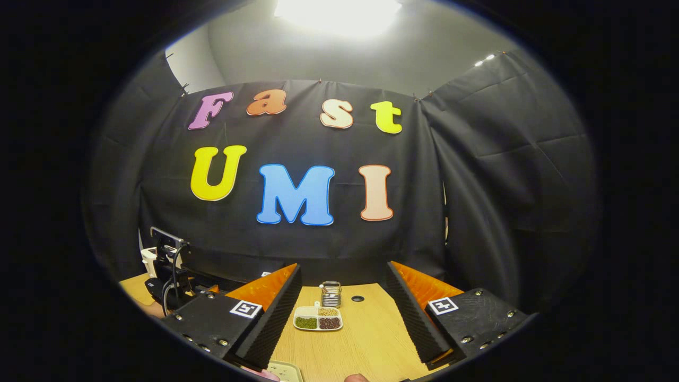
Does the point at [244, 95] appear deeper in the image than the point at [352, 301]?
Yes.

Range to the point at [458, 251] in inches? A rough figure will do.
I'd estimate 26 inches.

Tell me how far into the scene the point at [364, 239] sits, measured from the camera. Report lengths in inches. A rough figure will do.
Close to 28 inches.

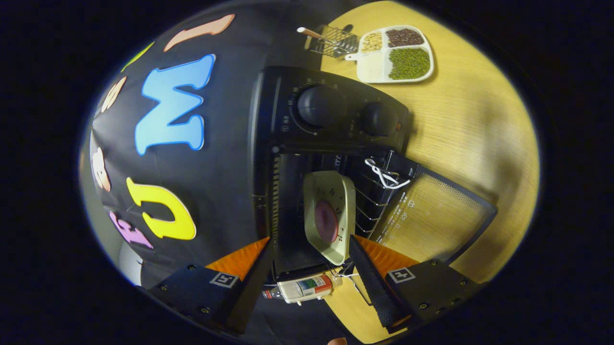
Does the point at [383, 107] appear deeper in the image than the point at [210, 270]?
Yes.

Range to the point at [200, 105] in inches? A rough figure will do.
I'd estimate 13 inches.

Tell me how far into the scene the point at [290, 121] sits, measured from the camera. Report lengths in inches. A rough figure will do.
Close to 4 inches.

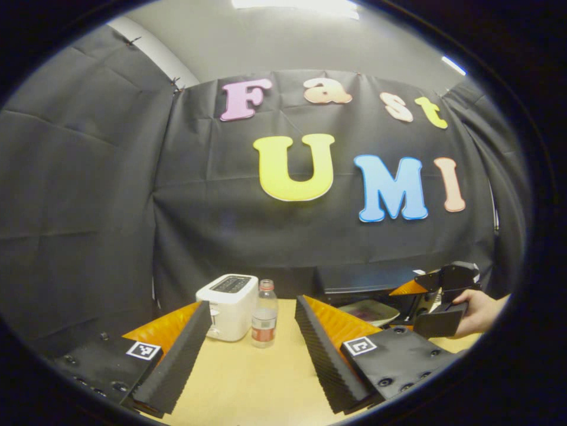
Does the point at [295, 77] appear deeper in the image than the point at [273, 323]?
Yes.

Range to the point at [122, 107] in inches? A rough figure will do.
I'd estimate 20 inches.

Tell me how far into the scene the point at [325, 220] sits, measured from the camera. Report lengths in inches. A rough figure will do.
Close to 29 inches.

